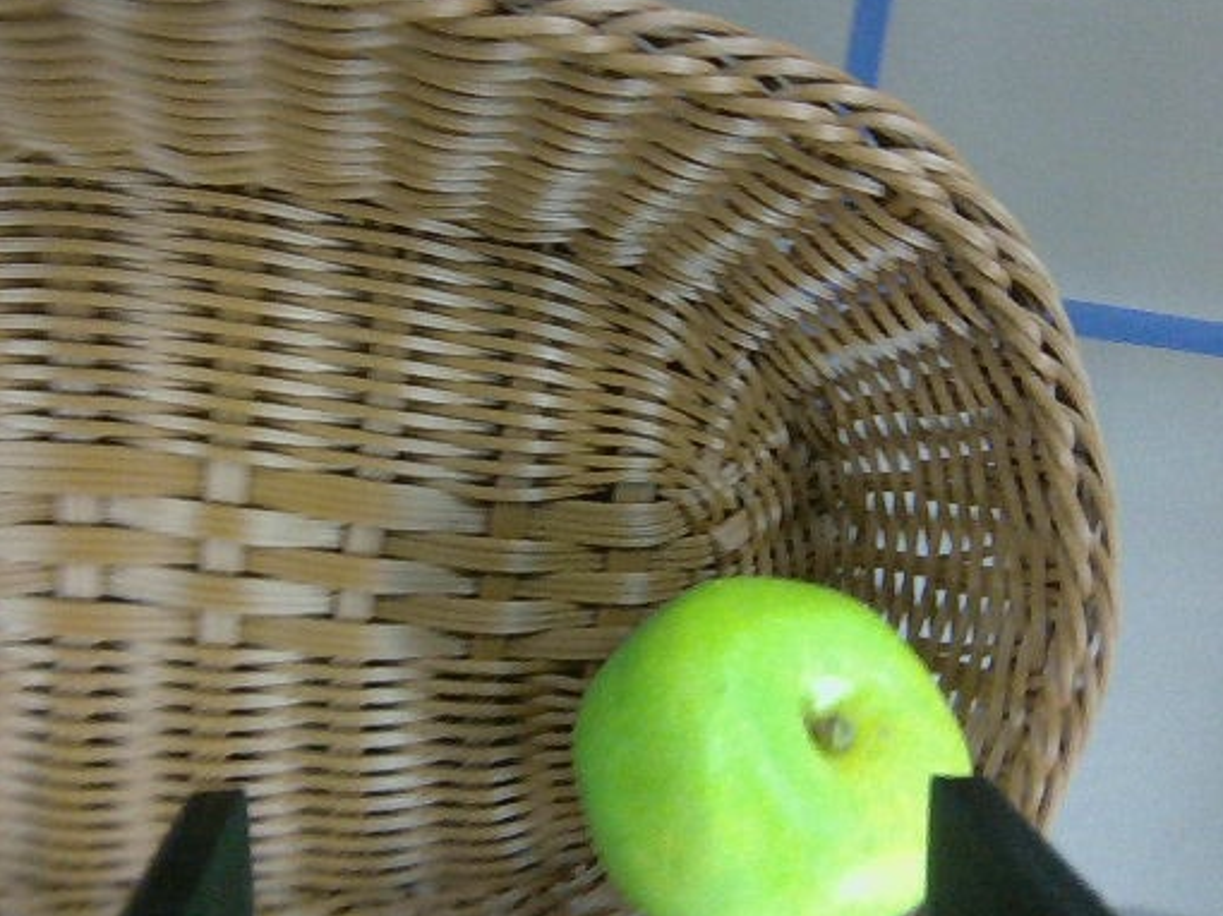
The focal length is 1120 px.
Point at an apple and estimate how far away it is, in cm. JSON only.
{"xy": [790, 706], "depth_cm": 23.2}
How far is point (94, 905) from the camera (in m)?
0.256
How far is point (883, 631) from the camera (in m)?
0.251
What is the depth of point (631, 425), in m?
0.277
